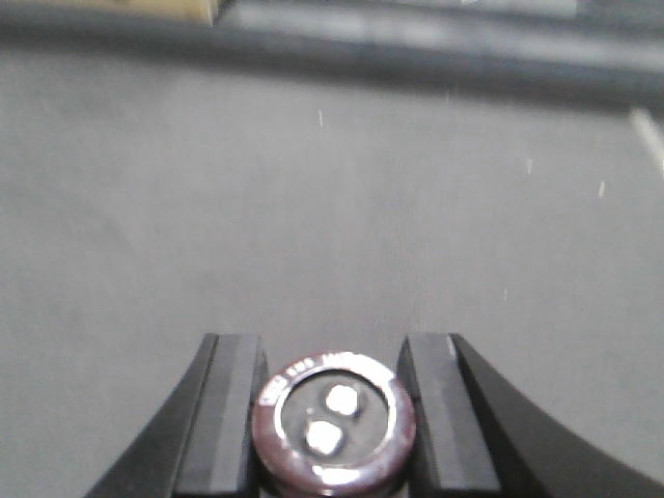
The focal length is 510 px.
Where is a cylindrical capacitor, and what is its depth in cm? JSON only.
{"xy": [333, 422], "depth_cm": 8.7}
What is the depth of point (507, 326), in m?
0.53
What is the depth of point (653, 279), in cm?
58.9
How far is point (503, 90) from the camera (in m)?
0.86
